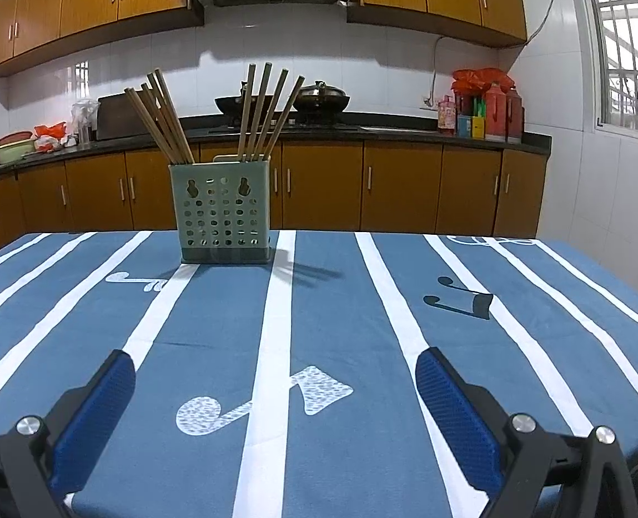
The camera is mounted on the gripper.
camera depth of pixel (261, 323) ... 0.34 m
pixel (536, 146) camera depth ... 1.64 m
point-to-point distance pixel (353, 201)–pixel (261, 323) ... 1.37 m
camera range to pixel (61, 438) ... 0.06 m
